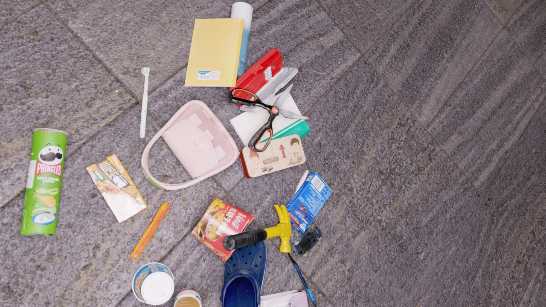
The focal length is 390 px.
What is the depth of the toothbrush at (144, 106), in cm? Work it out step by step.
Edge pixels: (145, 66), (143, 137)
Real size across the line of sight ≈ 18.4 cm
Size in the image = sqrt((145 - 143)^2 + (137 - 66)^2) = 71 px
Depth = focal length * real size / size in the image = 390 * 18.4 / 71 = 101.1 cm
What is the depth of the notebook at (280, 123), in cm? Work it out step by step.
Edge pixels: (241, 141), (299, 111)
Real size across the line of sight ≈ 19.0 cm
Size in the image = sqrt((299 - 241)^2 + (141 - 111)^2) = 65 px
Depth = focal length * real size / size in the image = 390 * 19.0 / 65 = 114.0 cm
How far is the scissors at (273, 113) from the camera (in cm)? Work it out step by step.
Edge pixels: (236, 88), (263, 151)
Real size across the line of sight ≈ 18.3 cm
Size in the image = sqrt((263 - 236)^2 + (151 - 88)^2) = 69 px
Depth = focal length * real size / size in the image = 390 * 18.3 / 69 = 103.4 cm
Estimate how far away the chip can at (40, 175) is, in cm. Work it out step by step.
Edge pixels: (51, 128), (37, 234)
Real size across the line of sight ≈ 23.7 cm
Size in the image = sqrt((51 - 37)^2 + (234 - 128)^2) = 107 px
Depth = focal length * real size / size in the image = 390 * 23.7 / 107 = 86.4 cm
